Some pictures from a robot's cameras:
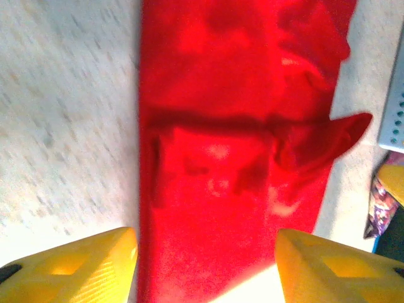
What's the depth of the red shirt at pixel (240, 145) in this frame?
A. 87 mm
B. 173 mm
B. 173 mm
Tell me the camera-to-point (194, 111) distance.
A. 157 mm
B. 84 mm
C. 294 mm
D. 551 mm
A. 157 mm
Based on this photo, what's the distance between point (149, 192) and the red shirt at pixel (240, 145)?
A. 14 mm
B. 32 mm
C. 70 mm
C. 70 mm
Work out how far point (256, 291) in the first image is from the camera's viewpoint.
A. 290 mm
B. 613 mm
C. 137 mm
A. 290 mm
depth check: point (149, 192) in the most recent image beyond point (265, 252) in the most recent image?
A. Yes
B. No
B. No
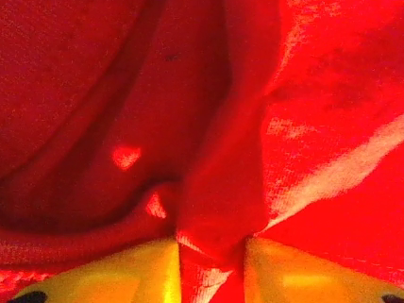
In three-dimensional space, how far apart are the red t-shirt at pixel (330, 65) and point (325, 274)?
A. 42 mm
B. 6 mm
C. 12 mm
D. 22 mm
A. 42 mm
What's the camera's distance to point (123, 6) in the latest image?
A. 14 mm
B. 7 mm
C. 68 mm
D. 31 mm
C. 68 mm
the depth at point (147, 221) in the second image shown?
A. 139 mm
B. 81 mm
B. 81 mm
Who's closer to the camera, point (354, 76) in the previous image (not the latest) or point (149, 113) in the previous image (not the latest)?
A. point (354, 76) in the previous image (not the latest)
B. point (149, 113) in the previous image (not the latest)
B. point (149, 113) in the previous image (not the latest)
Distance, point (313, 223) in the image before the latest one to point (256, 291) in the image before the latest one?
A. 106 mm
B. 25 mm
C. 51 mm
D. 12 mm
A. 106 mm
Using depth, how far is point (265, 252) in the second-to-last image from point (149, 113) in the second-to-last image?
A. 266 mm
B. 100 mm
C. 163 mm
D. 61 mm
C. 163 mm
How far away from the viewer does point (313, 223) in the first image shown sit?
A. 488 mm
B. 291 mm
B. 291 mm
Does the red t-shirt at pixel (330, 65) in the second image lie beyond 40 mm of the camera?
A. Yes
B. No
A. Yes
